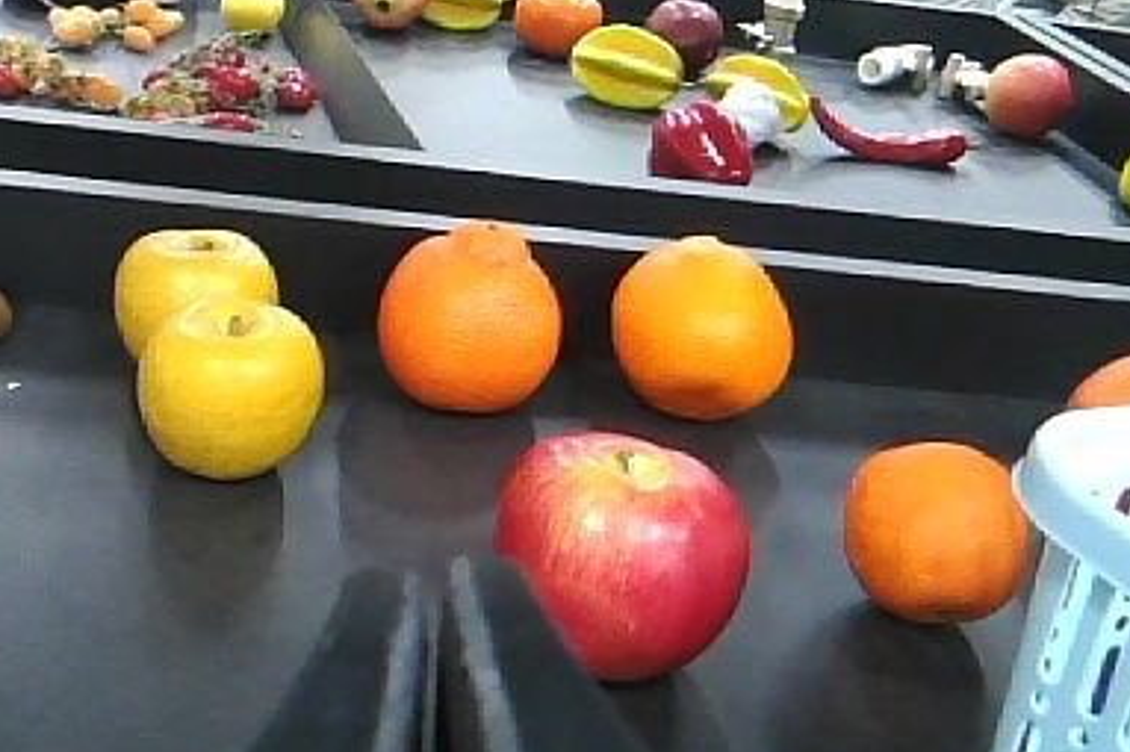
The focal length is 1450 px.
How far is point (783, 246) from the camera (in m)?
0.92
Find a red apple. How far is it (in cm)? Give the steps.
Position in the image: (629, 538)
Edge pixels: (554, 437), (707, 643)
Size in pixels = sqrt((707 - 554)^2 + (643 - 437)^2) = 257 px
Physical size: about 9.5 cm
Depth = focal length * physical size / size in pixels = 1450 * 9.5 / 257 = 53.6 cm
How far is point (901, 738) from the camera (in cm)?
55.3
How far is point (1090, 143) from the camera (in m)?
1.39
